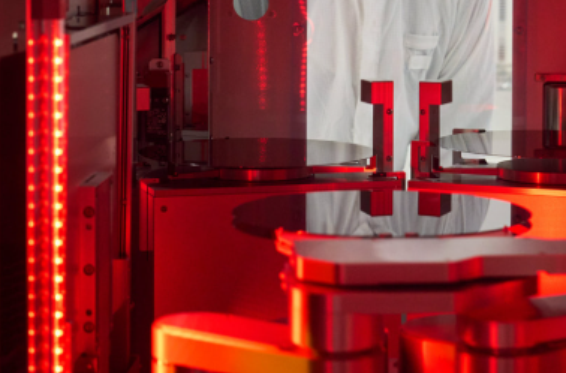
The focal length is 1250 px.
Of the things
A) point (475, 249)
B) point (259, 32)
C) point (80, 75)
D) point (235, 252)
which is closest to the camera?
point (475, 249)

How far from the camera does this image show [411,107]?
4084mm

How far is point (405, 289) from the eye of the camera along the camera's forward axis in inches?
61.4

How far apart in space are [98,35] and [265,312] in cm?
116

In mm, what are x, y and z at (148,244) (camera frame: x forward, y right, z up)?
(3223, -335, -146)

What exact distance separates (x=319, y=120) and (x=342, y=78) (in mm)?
154

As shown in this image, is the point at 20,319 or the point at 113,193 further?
the point at 113,193

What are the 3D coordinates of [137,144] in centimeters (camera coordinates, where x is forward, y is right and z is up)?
(342, -39, 11)

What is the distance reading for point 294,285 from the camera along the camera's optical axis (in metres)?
1.59

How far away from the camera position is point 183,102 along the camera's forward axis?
381cm

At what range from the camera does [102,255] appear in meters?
2.23

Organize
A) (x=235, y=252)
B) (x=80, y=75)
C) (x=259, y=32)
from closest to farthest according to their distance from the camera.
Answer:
(x=80, y=75)
(x=235, y=252)
(x=259, y=32)

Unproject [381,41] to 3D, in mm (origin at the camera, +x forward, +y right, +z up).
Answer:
(4029, 317, 470)

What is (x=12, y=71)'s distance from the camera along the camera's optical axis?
1805 mm

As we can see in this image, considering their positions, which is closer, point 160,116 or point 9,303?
point 9,303

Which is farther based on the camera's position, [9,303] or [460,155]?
[460,155]

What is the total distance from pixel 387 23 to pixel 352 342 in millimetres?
2566

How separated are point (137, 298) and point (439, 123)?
1.03m

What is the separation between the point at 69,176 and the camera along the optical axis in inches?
80.2

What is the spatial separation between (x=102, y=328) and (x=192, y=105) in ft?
5.24

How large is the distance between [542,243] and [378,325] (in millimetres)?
256

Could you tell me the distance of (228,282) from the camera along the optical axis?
10.5ft

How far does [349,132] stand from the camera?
13.4 ft
